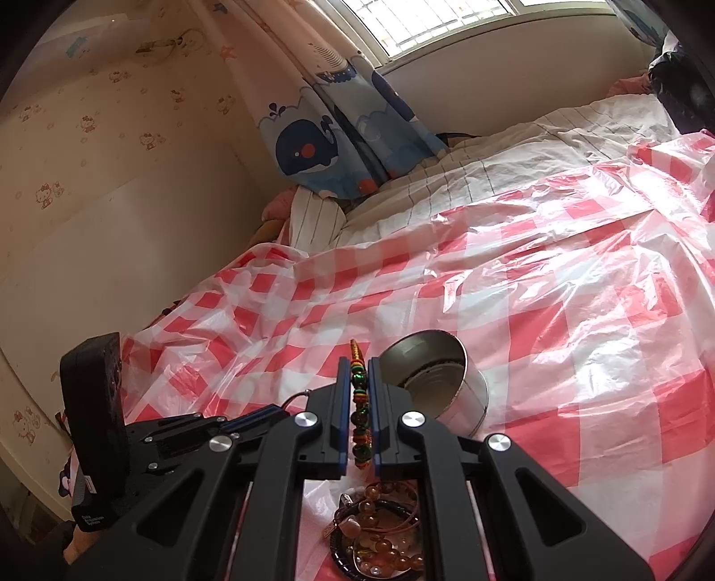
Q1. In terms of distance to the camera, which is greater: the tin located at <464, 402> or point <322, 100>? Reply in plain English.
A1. Point <322, 100>, by depth.

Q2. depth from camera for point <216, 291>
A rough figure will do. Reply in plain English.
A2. 587 mm from the camera.

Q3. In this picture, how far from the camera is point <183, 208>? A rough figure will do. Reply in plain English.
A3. Maybe 915 mm.

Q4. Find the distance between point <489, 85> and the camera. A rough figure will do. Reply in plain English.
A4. Close to 636 mm.

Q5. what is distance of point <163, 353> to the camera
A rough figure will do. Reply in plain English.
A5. Maybe 406 mm.

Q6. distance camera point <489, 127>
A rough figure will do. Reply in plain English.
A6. Depth: 732 mm.

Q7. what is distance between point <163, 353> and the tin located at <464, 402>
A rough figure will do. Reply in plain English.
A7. Looks like 494 mm.

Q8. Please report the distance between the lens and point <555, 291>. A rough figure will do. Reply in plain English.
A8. I'd say 217 mm.

